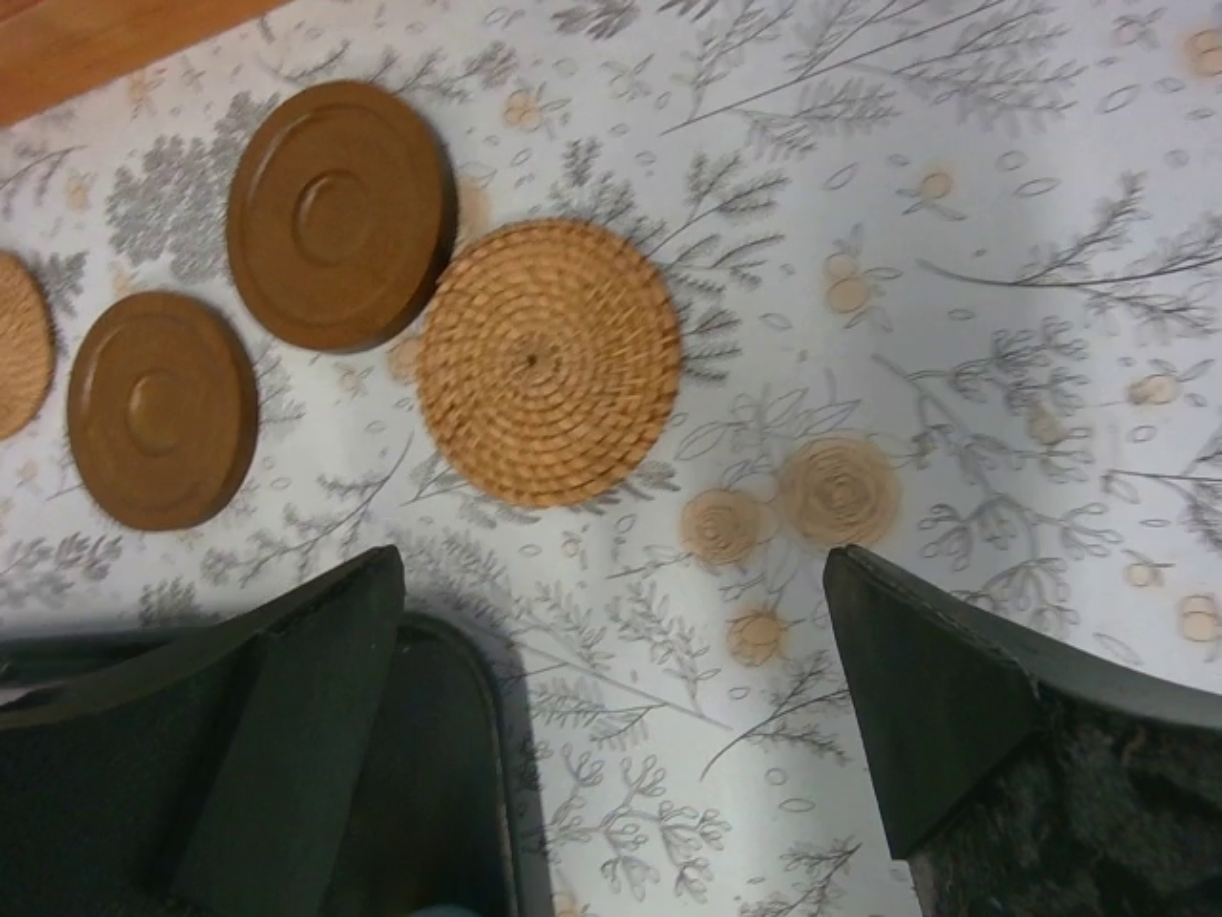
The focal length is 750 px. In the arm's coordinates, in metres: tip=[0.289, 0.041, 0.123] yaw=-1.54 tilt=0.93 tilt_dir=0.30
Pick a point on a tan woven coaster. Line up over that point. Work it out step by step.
Tan woven coaster: at (548, 354)
Where the gripper would land: (731, 525)
Offset right in the picture ≈ -0.065 m
Offset up in the picture ≈ 0.062 m
Picture right, in the arm's axes = (cos(yaw), sin(yaw)) = (cos(-1.54), sin(-1.54)) = (0.031, -1.000)
Picture up, in the arm's axes = (-sin(yaw), cos(yaw)) = (1.000, 0.031)
Move = offset right × picture right + offset up × picture up = -0.065 × (0.031, -1.000) + 0.062 × (1.000, 0.031) = (0.060, 0.067) m
New position = tip + move = (0.289, 0.041) + (0.060, 0.067) = (0.349, 0.108) m
Distance to move = √(0.060² + 0.067²) = 0.090 m
Lined up already (within 0.02 m)? 0.090 ≥ 0.02, so no
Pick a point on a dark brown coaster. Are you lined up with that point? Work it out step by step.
Dark brown coaster: at (340, 195)
Where the gripper would land: (731, 525)
Offset right in the picture ≈ -0.157 m
Offset up in the picture ≈ 0.131 m
Picture right, in the arm's axes = (cos(yaw), sin(yaw)) = (cos(-1.54), sin(-1.54)) = (0.031, -1.000)
Picture up, in the arm's axes = (-sin(yaw), cos(yaw)) = (1.000, 0.031)
Move = offset right × picture right + offset up × picture up = -0.157 × (0.031, -1.000) + 0.131 × (1.000, 0.031) = (0.126, 0.161) m
New position = tip + move = (0.289, 0.041) + (0.126, 0.161) = (0.415, 0.202) m
Distance to move = √(0.126² + 0.161²) = 0.204 m
Lined up (within 0.02 m)? 0.204 ≥ 0.02, so no
